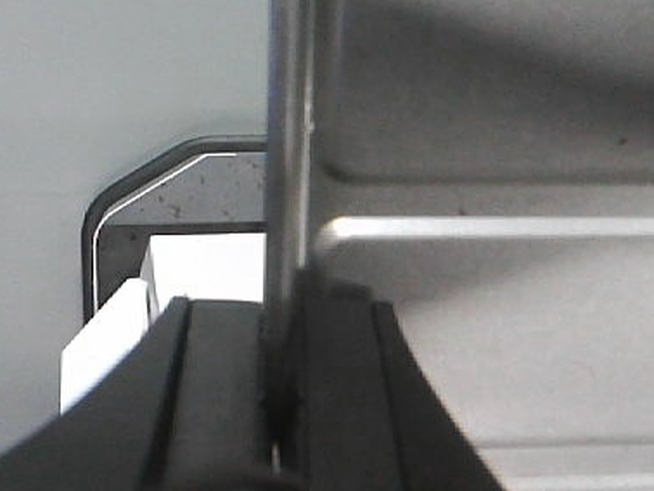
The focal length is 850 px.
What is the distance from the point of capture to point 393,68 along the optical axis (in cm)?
14.6

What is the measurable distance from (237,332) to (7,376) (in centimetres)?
106.7

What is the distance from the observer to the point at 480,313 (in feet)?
0.537

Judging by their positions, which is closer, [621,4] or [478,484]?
[478,484]

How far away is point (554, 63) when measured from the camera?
15.4cm

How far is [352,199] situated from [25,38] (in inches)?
32.75

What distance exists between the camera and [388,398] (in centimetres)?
10.1

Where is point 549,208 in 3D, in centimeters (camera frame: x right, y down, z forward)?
(4.2, -0.7, 16.8)

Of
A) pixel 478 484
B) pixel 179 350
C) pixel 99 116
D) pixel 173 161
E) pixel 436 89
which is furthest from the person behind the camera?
pixel 173 161

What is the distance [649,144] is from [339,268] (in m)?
0.065

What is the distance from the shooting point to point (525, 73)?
15.3 cm

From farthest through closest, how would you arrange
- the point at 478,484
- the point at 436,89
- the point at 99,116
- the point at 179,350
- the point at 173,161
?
the point at 173,161
the point at 99,116
the point at 436,89
the point at 179,350
the point at 478,484

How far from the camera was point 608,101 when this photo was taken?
0.161 metres

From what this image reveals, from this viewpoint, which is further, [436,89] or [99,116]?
[99,116]

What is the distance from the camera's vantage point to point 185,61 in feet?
3.060

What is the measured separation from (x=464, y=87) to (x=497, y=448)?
76mm

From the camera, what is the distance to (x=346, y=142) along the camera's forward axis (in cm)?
14.9

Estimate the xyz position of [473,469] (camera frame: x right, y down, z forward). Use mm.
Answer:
(14, 22, 88)

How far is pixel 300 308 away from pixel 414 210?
1.80 inches

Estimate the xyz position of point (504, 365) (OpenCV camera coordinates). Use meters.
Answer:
(0.034, 0.023, 0.170)

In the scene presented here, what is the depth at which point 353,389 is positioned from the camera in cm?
10.2

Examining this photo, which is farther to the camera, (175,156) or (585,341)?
(175,156)

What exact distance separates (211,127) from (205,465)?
1.122 meters
